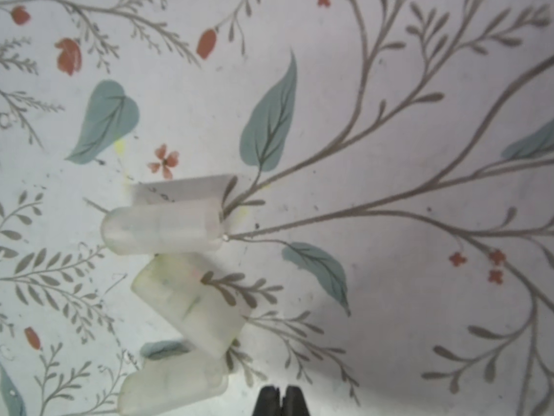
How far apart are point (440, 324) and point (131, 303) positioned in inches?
4.15

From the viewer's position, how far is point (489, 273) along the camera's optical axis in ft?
0.295

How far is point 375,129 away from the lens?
9.4 cm

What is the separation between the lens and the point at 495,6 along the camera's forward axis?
8.4 centimetres

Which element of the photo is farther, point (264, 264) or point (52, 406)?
point (52, 406)

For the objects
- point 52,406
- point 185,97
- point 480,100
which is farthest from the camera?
point 52,406

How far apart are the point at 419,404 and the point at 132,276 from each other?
0.343ft

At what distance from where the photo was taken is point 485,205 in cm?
8.9

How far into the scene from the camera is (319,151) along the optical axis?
0.098 m

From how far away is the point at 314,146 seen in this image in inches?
3.88

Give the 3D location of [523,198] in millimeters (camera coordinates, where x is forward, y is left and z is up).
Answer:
(86, -66, 2)

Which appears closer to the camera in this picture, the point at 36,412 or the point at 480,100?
the point at 480,100

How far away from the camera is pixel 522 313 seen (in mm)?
89

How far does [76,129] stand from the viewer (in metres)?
0.120

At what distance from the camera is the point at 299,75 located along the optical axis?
3.85 inches

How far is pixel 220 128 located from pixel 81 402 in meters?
0.119

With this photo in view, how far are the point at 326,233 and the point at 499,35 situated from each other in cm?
6.6

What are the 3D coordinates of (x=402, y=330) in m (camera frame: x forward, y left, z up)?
(0.097, -0.038, -0.035)

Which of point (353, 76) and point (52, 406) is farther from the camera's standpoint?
point (52, 406)

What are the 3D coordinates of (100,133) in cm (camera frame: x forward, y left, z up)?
(11.7, 6.2, 2.4)

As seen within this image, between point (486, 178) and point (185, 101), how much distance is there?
0.092m

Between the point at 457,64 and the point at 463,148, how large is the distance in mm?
21

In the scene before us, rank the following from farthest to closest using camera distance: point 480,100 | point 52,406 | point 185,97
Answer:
1. point 52,406
2. point 185,97
3. point 480,100
